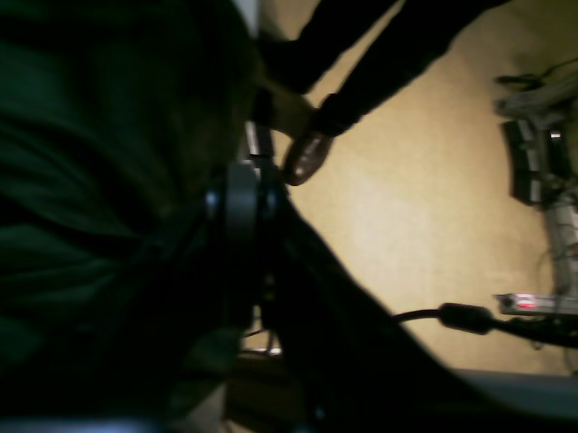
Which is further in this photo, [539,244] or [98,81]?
[539,244]

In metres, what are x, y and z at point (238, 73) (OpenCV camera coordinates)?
(-0.031, -0.087, 0.235)

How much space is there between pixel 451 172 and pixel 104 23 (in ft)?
5.003

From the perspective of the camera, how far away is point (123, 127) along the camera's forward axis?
0.632 ft

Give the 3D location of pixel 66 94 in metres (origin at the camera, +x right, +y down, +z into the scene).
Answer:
(-0.112, -0.061, 0.182)

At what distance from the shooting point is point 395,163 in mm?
1419

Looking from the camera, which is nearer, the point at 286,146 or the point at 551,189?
the point at 286,146

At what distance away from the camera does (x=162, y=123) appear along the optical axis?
20.7 cm

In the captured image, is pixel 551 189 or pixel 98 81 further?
pixel 551 189

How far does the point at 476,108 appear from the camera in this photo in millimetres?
1745

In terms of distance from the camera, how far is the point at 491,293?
1484 millimetres

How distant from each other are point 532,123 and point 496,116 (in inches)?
7.55

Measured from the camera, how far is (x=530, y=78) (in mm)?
2008

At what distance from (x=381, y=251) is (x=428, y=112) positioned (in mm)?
641

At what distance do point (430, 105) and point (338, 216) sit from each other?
2.295 feet

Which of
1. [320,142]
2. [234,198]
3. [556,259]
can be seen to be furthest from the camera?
[556,259]

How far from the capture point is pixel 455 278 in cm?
141.4

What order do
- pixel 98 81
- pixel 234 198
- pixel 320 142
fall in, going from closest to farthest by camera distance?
pixel 234 198 → pixel 98 81 → pixel 320 142

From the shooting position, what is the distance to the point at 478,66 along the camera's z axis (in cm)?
183.9

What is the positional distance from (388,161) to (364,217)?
248 mm

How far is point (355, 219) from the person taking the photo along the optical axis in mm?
1259

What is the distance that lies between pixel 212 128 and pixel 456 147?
5.108 ft

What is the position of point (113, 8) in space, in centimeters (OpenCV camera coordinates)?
(-9.7, -11.5, 20.4)
